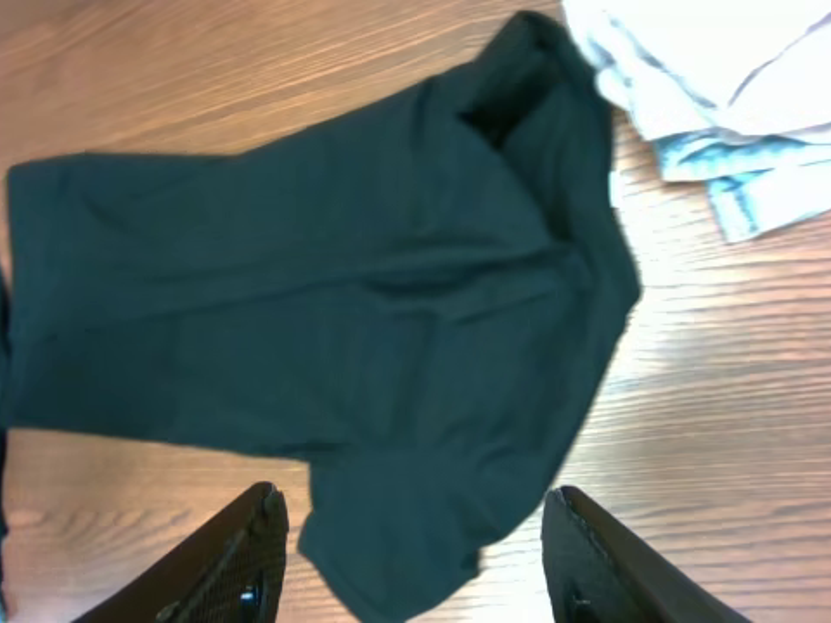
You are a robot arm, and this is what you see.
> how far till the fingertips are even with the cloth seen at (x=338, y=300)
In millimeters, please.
365
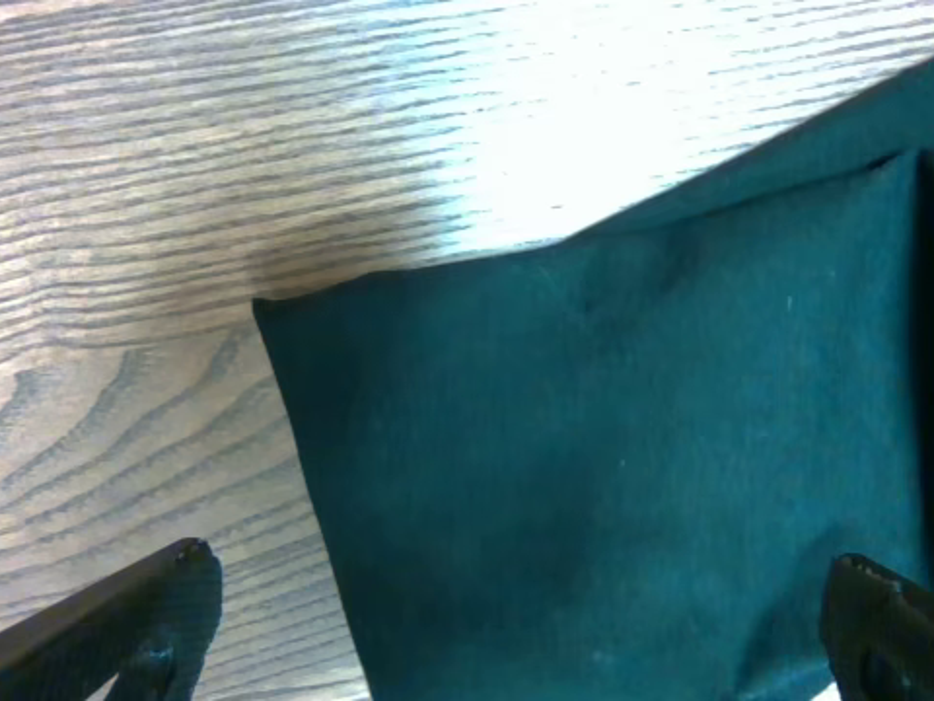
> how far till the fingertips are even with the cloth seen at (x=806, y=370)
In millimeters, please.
116
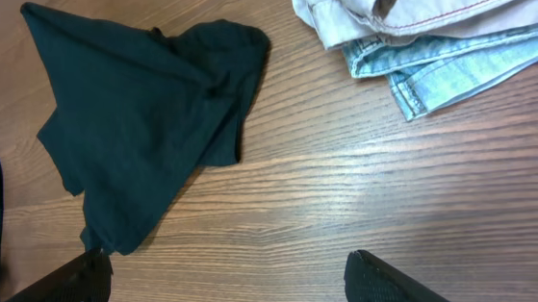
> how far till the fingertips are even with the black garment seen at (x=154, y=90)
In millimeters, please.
324
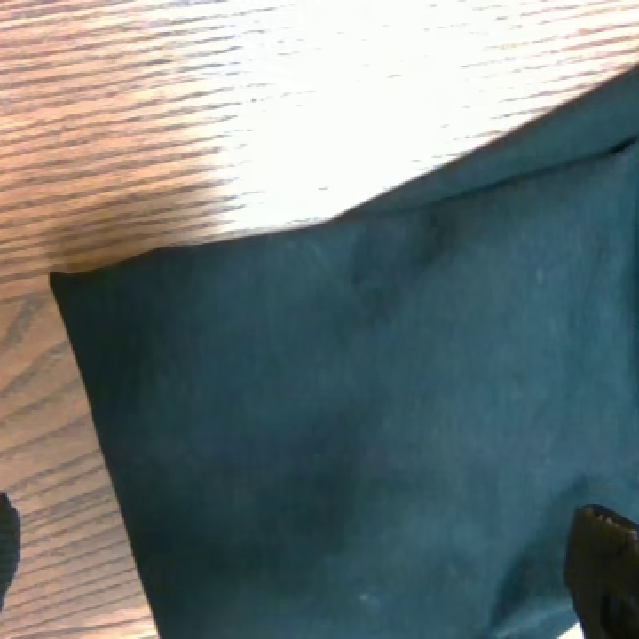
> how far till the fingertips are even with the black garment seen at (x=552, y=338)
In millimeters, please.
114
